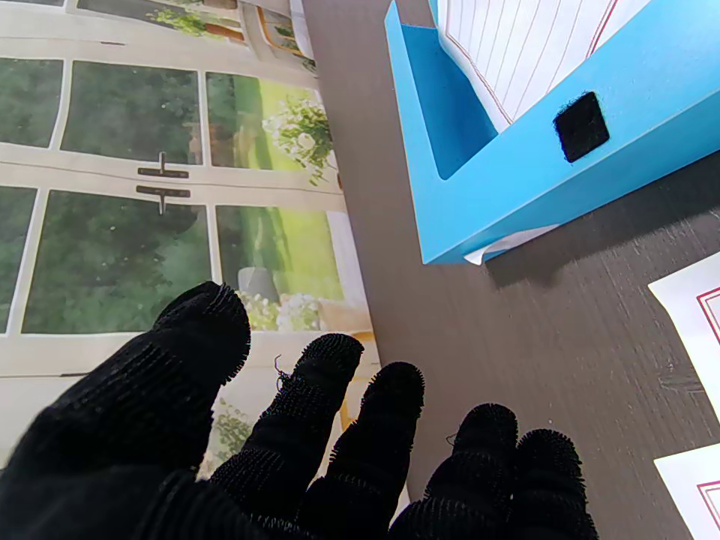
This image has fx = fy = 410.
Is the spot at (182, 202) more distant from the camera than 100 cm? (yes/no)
no
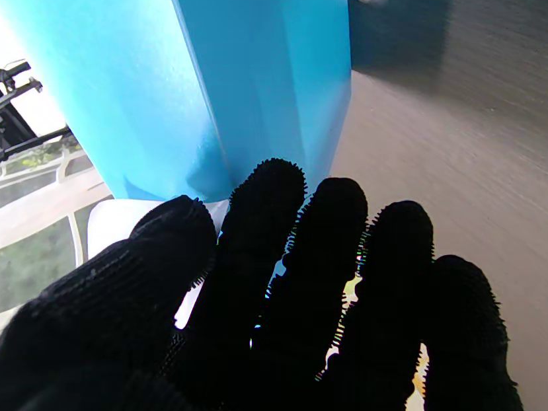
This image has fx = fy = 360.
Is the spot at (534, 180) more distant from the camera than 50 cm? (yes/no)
no
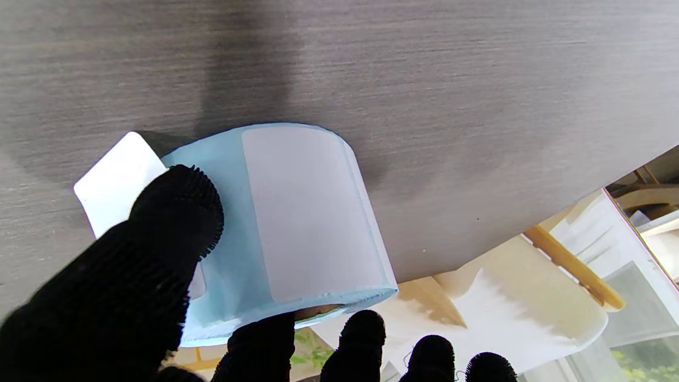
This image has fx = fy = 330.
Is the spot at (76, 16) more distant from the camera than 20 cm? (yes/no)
no
